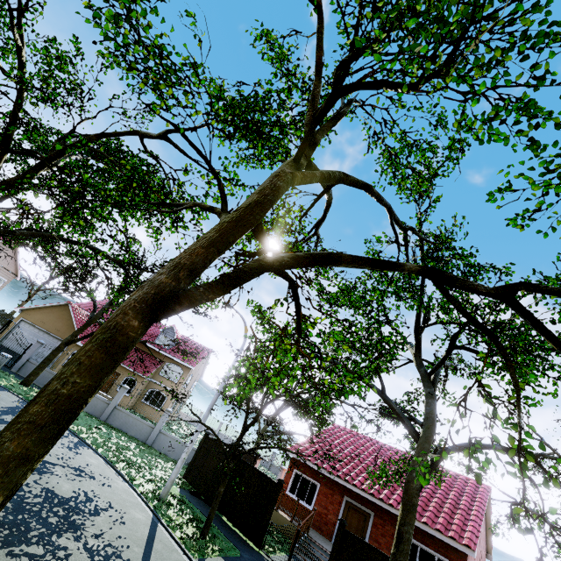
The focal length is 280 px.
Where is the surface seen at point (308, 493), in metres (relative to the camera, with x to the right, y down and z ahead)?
(1.69, 13.04, 17.20)

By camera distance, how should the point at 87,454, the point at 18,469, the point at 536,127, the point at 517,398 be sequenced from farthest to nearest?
the point at 87,454 > the point at 536,127 > the point at 517,398 > the point at 18,469

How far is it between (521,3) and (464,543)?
18.0 meters

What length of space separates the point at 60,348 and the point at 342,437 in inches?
820

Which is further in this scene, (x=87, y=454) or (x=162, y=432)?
(x=162, y=432)

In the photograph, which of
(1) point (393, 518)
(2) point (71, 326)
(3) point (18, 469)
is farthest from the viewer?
(2) point (71, 326)

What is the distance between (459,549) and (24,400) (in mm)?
23008

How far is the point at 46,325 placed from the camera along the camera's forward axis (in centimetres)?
2558

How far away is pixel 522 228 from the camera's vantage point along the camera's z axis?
6125 mm

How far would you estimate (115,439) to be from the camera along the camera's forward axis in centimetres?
1686

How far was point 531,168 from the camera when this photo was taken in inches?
202

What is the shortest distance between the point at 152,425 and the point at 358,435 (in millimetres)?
15530

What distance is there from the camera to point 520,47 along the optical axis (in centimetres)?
390

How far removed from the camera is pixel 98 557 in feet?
23.1

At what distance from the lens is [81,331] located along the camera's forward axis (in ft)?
64.2

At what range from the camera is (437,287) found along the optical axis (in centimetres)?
409

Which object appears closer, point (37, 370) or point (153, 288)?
point (153, 288)

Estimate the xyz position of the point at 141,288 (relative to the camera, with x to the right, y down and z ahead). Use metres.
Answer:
(-1.77, 0.11, 3.57)

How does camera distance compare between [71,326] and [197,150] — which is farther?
[71,326]

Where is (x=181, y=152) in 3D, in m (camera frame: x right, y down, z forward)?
(-3.45, -4.49, 9.81)

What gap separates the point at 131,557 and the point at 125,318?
863cm

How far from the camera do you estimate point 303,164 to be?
594 centimetres

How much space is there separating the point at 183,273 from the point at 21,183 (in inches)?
455
